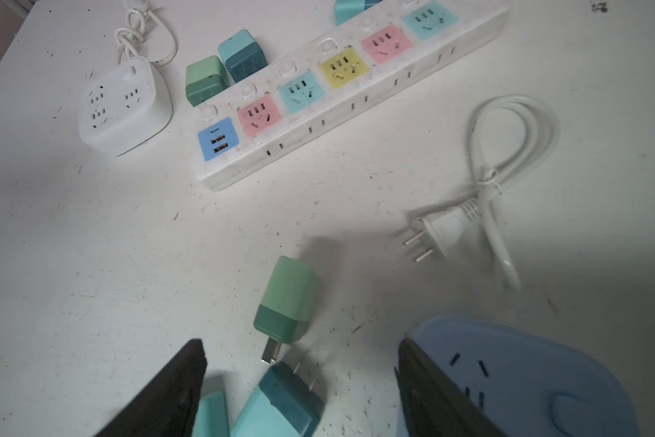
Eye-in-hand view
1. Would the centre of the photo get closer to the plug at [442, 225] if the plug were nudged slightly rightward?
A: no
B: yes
A
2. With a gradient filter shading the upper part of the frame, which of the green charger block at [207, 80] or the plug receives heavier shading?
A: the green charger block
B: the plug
A
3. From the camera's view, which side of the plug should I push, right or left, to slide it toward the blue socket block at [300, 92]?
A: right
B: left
A
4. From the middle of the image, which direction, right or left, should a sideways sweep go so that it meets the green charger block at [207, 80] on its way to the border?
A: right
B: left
B
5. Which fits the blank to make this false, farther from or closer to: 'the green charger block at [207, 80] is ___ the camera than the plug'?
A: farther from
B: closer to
B
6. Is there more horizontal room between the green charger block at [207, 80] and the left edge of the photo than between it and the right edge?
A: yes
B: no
B
